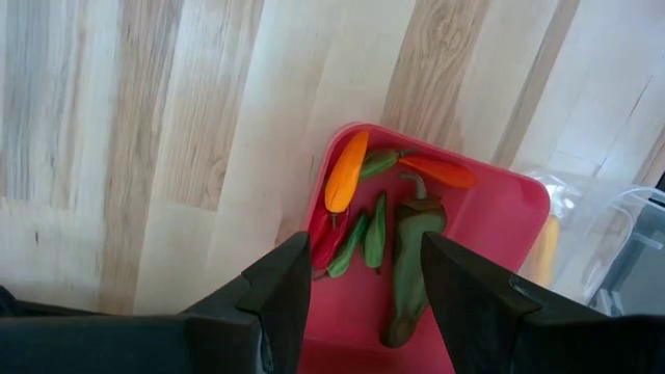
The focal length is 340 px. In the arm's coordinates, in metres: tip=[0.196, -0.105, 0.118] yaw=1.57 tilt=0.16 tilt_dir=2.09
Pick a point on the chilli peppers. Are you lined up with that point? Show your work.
Chilli peppers: pixel (345, 172)
Where the gripper would land: (328, 176)
Gap right in the image ~ 0.010 m
Gap up in the image ~ 0.003 m
Image right, in the arm's axes = (cos(yaw), sin(yaw)) = (cos(1.57), sin(1.57)) = (0.001, 1.000)
Image up, in the arm's axes = (-sin(yaw), cos(yaw)) = (-1.000, 0.001)
Move = gap right * image right + gap up * image up = 0.010 * (0.001, 1.000) + 0.003 * (-1.000, 0.001) = (-0.003, 0.010) m
New position = tip + move = (0.196, -0.105) + (-0.003, 0.010) = (0.193, -0.095) m
Length of the move = sqrt((-0.003)**2 + 0.010**2) = 0.010 m
Lined up (within 0.02 m)? 0.010 < 0.02, so yes
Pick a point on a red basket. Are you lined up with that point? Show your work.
Red basket: pixel (499, 222)
Where the gripper would land: (328, 176)
Gap right in the image ~ 0.105 m
Gap up in the image ~ -0.029 m
Image right, in the arm's axes = (cos(yaw), sin(yaw)) = (cos(1.57), sin(1.57)) = (0.001, 1.000)
Image up, in the arm's axes = (-sin(yaw), cos(yaw)) = (-1.000, 0.001)
Move = gap right * image right + gap up * image up = 0.105 * (0.001, 1.000) + (-0.029) * (-1.000, 0.001) = (0.029, 0.105) m
New position = tip + move = (0.196, -0.105) + (0.029, 0.105) = (0.225, 0.000) m
Length of the move = sqrt(0.029**2 + 0.105**2) = 0.109 m
Lined up (within 0.02 m)? 0.109 >= 0.02, so no
